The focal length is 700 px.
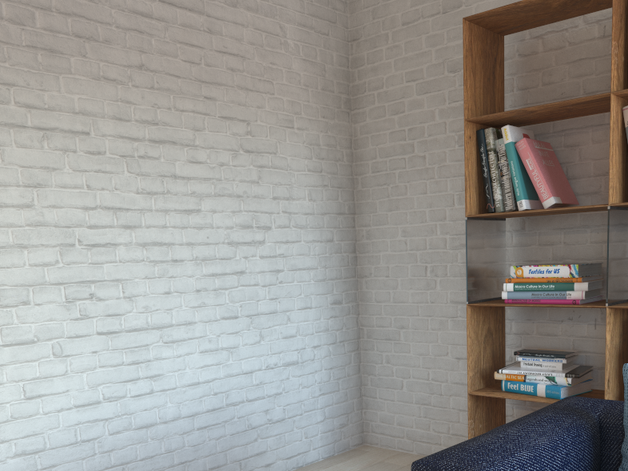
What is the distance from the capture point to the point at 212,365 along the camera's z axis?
3.39 meters

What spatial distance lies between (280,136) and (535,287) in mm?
1565

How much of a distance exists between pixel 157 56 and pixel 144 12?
0.18 meters

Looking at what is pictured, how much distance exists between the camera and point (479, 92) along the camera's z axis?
3.33 m

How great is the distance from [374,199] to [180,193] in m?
1.25

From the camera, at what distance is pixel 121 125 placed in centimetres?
314

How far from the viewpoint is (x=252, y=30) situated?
147 inches

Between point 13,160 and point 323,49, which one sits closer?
point 13,160

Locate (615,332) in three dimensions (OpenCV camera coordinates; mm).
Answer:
(1253, 393, 2818)

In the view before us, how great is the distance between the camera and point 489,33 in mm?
3410

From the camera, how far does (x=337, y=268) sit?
4087 mm

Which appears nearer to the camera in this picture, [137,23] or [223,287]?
[137,23]

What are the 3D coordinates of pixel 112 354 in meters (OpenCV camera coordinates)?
(-0.87, 0.51, 3.01)

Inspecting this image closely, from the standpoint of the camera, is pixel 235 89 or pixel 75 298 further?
pixel 235 89

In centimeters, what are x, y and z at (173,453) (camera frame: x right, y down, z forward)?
(-66, 101, 319)

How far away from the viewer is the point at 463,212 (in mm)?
3723

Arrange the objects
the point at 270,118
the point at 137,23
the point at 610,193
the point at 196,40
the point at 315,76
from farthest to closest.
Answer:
the point at 315,76
the point at 270,118
the point at 196,40
the point at 137,23
the point at 610,193

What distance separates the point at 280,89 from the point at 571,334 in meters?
1.94

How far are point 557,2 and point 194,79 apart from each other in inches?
63.7

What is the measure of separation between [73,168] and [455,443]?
237 centimetres

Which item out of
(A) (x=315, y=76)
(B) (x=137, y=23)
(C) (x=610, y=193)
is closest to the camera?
(C) (x=610, y=193)

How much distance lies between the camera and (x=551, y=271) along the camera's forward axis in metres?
3.01

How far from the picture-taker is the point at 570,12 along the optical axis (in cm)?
320
